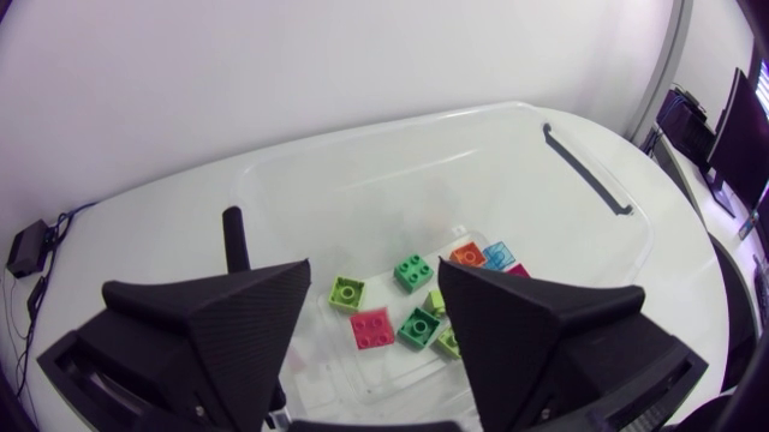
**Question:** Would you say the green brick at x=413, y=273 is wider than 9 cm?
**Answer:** No.

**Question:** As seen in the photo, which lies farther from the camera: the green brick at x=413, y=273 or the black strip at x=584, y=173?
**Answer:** green brick

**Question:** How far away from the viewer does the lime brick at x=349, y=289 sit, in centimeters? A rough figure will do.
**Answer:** 27

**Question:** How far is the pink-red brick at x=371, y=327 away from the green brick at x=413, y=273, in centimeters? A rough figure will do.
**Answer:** 7

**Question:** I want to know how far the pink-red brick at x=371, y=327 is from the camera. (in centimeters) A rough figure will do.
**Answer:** 24

